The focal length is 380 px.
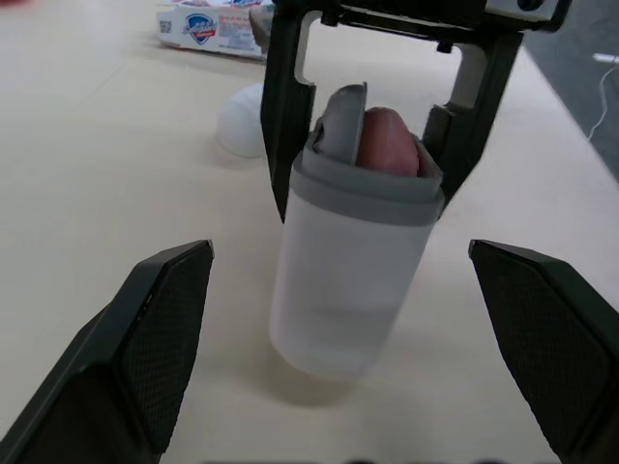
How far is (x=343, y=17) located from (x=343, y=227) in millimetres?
76

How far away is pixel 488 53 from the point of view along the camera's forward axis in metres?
0.121

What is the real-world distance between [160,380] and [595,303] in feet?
0.255

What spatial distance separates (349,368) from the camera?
4.86 inches

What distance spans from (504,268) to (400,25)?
9.2cm

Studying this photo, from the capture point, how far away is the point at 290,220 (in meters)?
0.116

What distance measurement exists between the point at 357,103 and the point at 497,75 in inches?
2.06

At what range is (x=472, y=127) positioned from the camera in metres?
0.130

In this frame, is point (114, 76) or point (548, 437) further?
point (114, 76)

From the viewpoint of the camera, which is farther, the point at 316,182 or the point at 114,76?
the point at 114,76

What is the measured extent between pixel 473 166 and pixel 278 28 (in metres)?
0.082

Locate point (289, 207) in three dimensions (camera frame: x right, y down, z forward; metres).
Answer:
(-0.006, -0.007, 0.116)

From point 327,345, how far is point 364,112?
7.1cm

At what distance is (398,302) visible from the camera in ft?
0.392

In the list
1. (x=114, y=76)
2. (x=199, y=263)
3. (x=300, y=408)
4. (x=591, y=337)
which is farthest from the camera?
(x=114, y=76)

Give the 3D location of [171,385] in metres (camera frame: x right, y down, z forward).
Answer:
(-0.026, 0.029, 0.072)

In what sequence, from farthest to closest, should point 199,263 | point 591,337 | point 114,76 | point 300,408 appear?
point 114,76 > point 300,408 > point 199,263 > point 591,337

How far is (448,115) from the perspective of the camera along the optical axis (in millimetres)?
132

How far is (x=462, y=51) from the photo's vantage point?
13.6 cm

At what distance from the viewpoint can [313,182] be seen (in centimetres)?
10.5

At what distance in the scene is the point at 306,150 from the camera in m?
0.112

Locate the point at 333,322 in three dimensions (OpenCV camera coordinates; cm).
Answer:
(0.7, 2.8, 11.6)

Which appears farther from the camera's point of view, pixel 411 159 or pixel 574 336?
pixel 411 159
